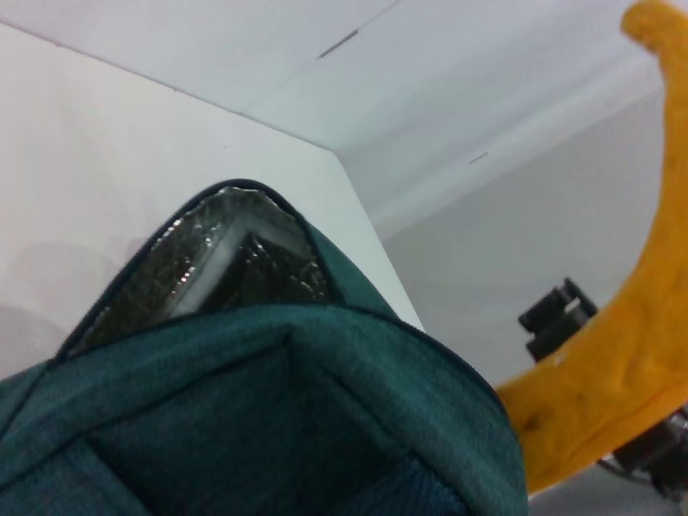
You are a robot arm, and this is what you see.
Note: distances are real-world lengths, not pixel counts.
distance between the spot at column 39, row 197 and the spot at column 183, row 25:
187 millimetres
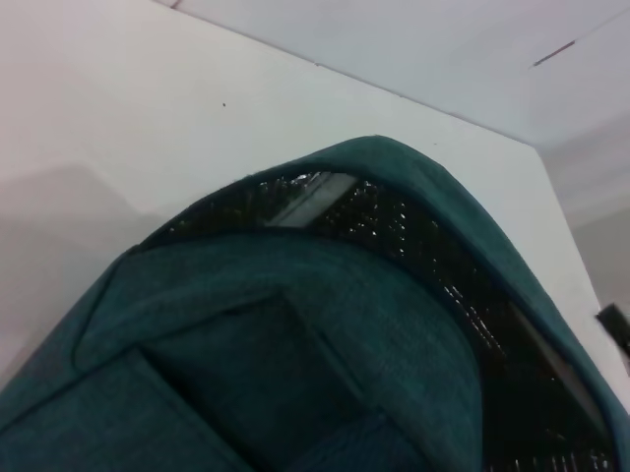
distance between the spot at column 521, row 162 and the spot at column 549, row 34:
274 millimetres
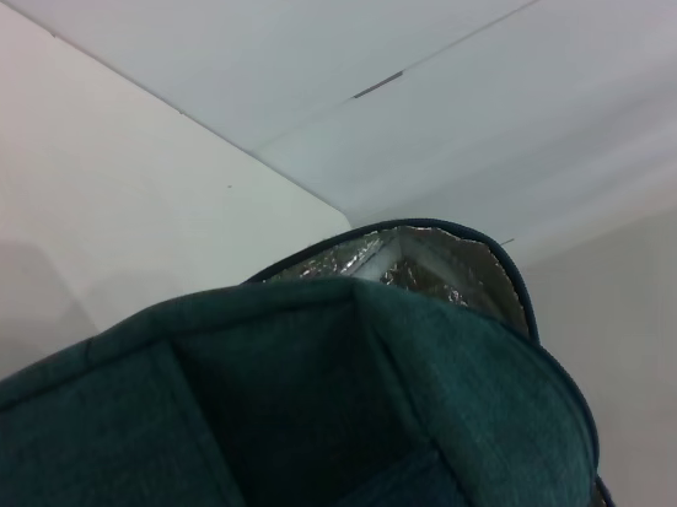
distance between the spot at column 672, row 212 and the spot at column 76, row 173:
1371 millimetres
